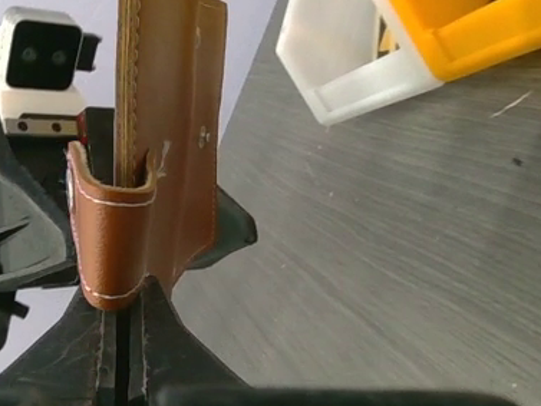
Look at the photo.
Operator: Given point column 379, row 271 and point column 238, row 168, return the one closer to the camera.
Robot: Point column 379, row 271, by the look of it.
Operator: Give the depth of point column 416, row 185 relative to the camera.
Robot: Looks like 405 millimetres.
Operator: Depth to point column 533, row 119, please.
Robot: Maybe 344 millimetres.
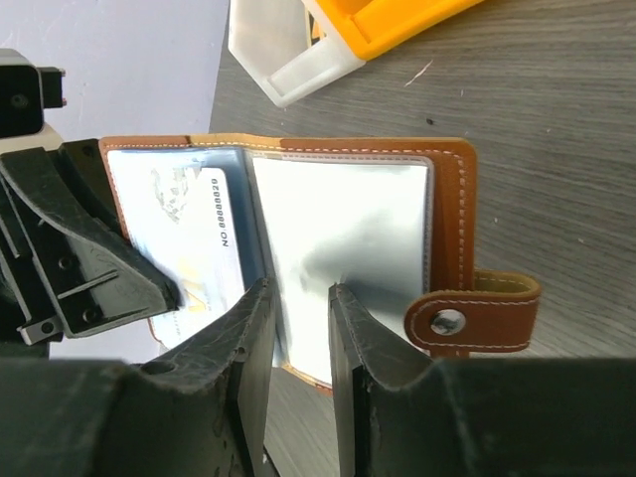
Operator: Given point column 311, row 456 and point column 520, row 199, return the one closer to the camera.
Robot: Point column 520, row 199, by the look of it.
Operator: Give the depth of point column 56, row 380 relative to the camera.
Robot: Looks like 33 millimetres.
Operator: Depth to point column 75, row 155, please.
Robot: Maybe 227 millimetres.
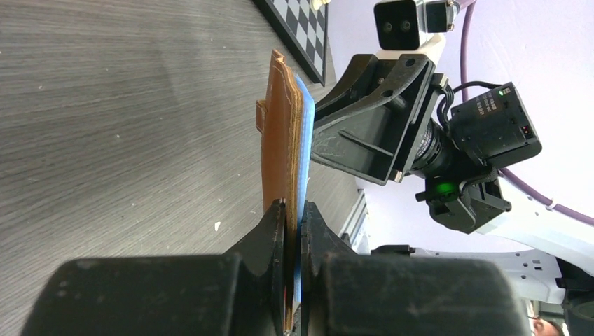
Operator: Given point column 415, row 101 and point column 183, row 168, return the one closer to the camera.
Robot: Point column 415, row 101, by the look of it.
Operator: Give the depth of point column 120, row 26 relative to the camera.
Robot: Looks like 236 millimetres.
Operator: Depth to point column 407, row 145, please.
Robot: Maybe 234 millimetres.
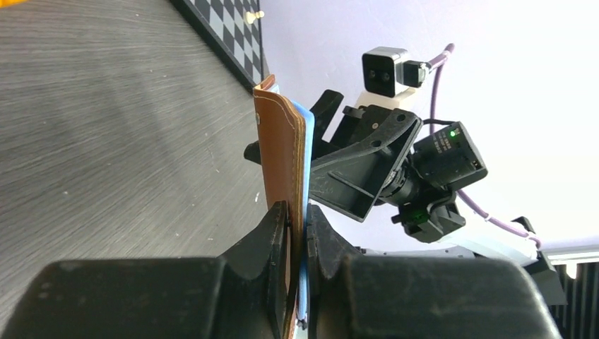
Operator: Given point column 196, row 44 and point column 183, row 244, return the one closer to the camera.
Robot: Point column 183, row 244, by the look of it.
Operator: Give the depth of point column 193, row 166 relative to the camera.
Robot: Looks like 366 millimetres.
Operator: Depth to point column 149, row 169, please.
Robot: Maybe 296 millimetres.
